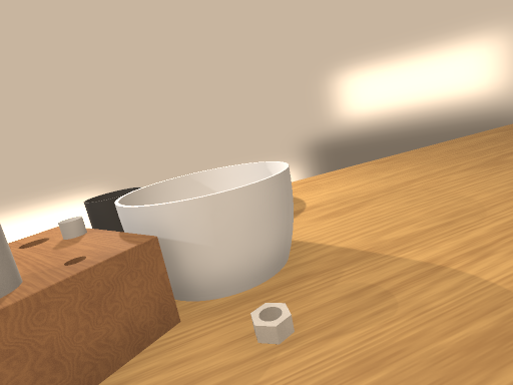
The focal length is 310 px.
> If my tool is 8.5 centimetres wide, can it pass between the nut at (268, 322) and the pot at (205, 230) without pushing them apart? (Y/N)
N.
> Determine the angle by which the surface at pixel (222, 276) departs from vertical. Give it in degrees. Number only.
15
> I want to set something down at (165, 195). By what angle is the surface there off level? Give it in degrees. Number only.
88
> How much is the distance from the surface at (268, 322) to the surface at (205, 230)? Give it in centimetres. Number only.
8.3
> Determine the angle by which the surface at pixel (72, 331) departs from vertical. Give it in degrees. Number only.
0
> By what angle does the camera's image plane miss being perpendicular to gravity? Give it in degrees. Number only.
78
